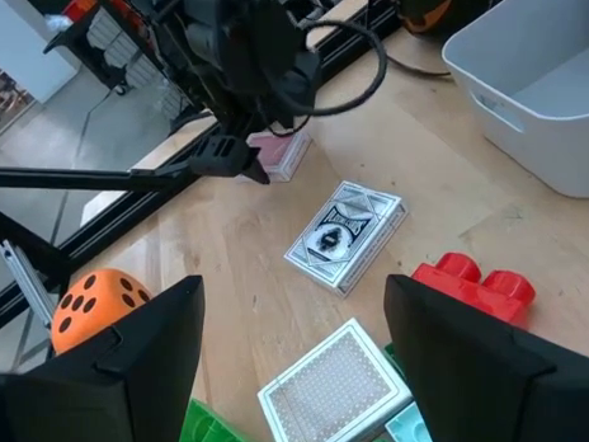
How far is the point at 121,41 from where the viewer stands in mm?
2232

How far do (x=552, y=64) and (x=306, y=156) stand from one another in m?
0.234

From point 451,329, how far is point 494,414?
0.015 metres

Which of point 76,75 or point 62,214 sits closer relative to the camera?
point 62,214

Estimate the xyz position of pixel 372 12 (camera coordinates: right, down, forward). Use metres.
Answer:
(0.095, -0.258, 0.514)

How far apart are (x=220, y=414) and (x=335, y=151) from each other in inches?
11.01

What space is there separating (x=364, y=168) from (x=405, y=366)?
0.323 metres

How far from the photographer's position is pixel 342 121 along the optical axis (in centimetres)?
47.1

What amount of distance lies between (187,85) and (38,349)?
228.7cm

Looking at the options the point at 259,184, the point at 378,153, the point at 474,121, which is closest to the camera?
the point at 474,121

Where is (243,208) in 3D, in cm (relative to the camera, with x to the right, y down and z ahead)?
(-6.0, -1.4, 47.0)

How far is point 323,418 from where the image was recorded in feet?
0.856

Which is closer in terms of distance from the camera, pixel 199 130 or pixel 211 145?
pixel 211 145

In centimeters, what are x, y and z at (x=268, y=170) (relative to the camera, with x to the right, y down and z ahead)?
(-3.0, -5.6, 45.7)

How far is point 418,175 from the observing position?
1.199 ft

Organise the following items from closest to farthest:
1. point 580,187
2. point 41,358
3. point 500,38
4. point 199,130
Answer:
1. point 580,187
2. point 500,38
3. point 199,130
4. point 41,358

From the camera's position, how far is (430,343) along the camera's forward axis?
0.086 m

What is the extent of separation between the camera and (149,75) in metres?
2.455

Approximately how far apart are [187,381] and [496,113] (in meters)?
0.272

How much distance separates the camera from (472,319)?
8.0 cm

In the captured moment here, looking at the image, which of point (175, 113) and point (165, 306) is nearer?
point (165, 306)

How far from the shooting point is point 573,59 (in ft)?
1.134

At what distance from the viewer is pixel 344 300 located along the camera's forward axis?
32.7 cm
